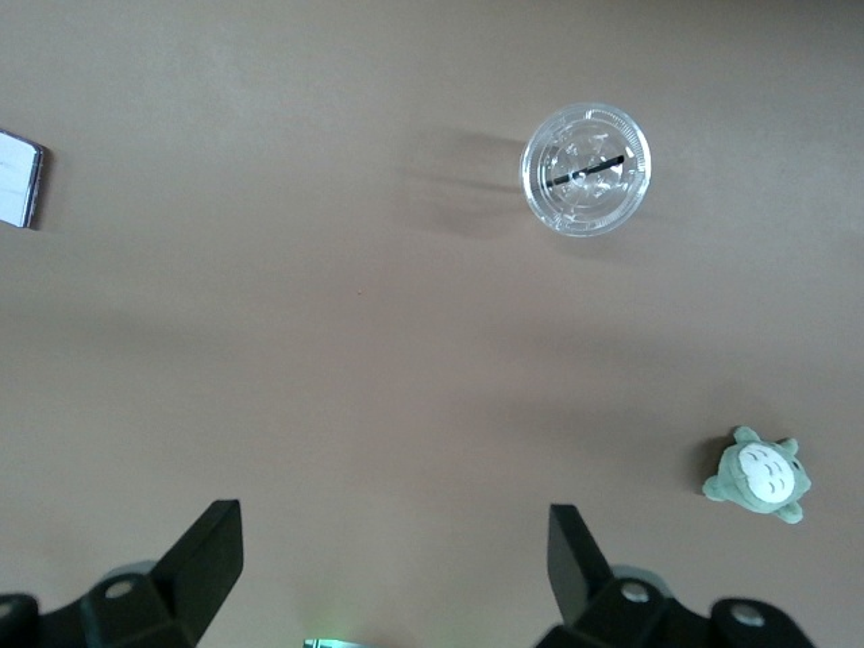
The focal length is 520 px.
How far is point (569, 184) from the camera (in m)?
0.459
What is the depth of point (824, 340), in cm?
57.8
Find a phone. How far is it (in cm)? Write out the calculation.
Position in the image: (18, 181)
Edge pixels: (22, 138), (22, 227)
Size in the image = 227 − 138 = 89 px
True size ≈ 8.7 cm
Distance = focal length × true size / size in the image = 520 × 8.7 / 89 = 50.8 cm
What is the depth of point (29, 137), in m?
0.522
